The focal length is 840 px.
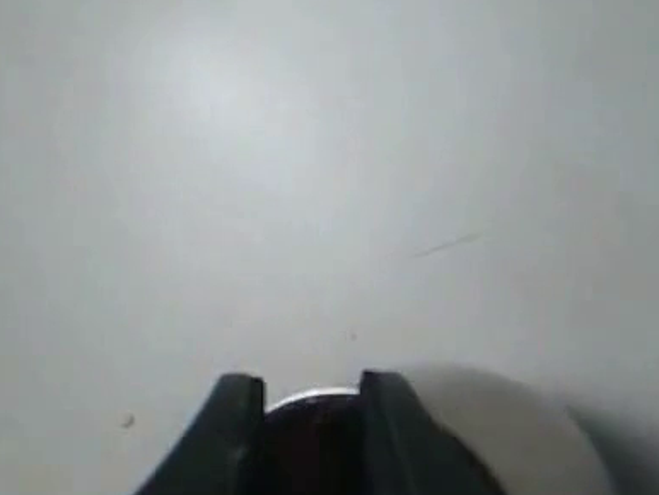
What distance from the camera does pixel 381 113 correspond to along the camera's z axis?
23.5cm

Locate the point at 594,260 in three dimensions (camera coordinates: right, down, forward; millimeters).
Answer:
(63, 3, 203)

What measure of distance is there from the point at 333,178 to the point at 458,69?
4.6 centimetres

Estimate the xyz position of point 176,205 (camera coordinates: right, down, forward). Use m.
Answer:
(-0.049, -0.013, 0.266)

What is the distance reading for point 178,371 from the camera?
0.257 m

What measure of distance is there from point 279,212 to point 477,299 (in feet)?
0.215

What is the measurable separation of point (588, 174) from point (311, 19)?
96 millimetres

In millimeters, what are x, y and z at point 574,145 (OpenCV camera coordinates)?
(60, -25, 208)

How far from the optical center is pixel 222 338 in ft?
0.823

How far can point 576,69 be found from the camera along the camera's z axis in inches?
8.28

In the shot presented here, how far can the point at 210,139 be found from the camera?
26.3cm

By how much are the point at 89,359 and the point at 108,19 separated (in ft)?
0.385

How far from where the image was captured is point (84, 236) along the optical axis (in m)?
0.283

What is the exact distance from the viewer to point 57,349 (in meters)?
0.282

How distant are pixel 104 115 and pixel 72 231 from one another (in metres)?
0.041

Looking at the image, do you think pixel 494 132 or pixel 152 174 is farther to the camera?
pixel 152 174

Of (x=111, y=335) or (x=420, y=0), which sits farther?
(x=111, y=335)

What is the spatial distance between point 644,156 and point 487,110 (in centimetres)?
4.1

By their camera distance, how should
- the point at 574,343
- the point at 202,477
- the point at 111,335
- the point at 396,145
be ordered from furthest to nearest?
1. the point at 111,335
2. the point at 396,145
3. the point at 574,343
4. the point at 202,477

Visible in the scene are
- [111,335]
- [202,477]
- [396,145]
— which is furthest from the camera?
[111,335]

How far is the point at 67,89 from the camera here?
0.297m

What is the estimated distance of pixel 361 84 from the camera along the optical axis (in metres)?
0.240

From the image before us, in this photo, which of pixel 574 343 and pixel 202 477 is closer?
pixel 202 477
